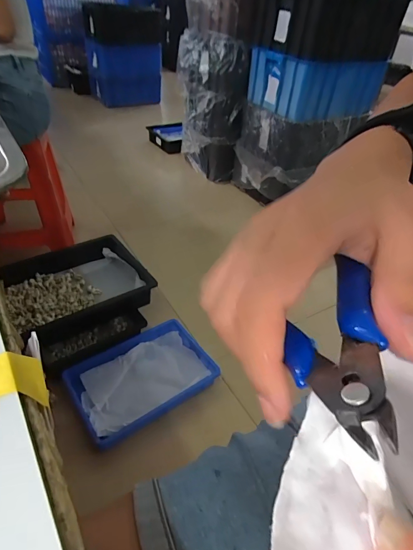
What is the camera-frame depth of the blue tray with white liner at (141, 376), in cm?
96.5
